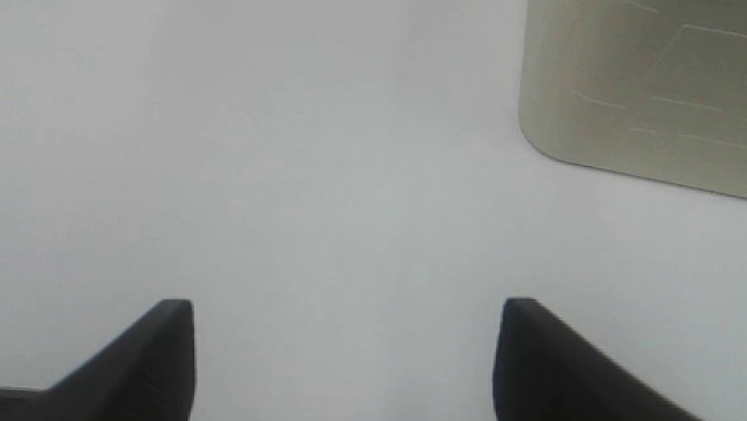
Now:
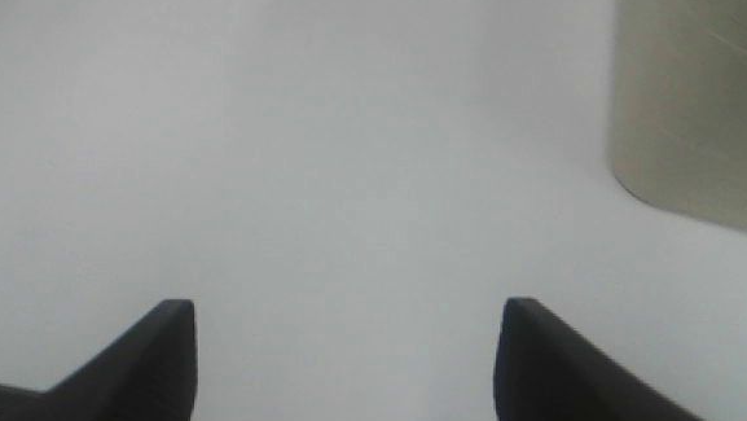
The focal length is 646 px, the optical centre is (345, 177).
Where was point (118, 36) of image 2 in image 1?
[25, 26]
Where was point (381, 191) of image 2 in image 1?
[303, 166]
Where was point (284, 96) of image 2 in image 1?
[201, 79]
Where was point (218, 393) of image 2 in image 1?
hidden
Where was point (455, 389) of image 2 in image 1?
[383, 351]
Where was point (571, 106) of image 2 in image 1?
[484, 77]
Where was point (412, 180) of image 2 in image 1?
[334, 154]
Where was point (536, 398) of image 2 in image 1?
on the gripper
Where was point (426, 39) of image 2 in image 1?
[342, 18]
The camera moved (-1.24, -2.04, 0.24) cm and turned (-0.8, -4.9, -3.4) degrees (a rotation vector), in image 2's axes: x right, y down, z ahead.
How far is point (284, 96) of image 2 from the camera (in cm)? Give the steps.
Same point in image 1: (201, 79)
Lens distortion: small
Corrected for the turn = (201, 79) rotated by (0.8, 4.9, 3.4) degrees = (264, 65)
Disparity in y = 65 - 96 = -31 px
Pixels from centre = 65 - 177 = -112 px
Depth = (focal length · move down - pixels from centre · move ahead) / disparity = (646 · (-2.04) - (-112) · 0.24) / (-31) = (-1317.84 - (-26.88)) / (-31) = -1290.96 / (-31) = 41.6 cm
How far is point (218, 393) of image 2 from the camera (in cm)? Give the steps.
Same point in image 1: hidden, so can't triangulate
Depth by eye ≈ 32.6 cm
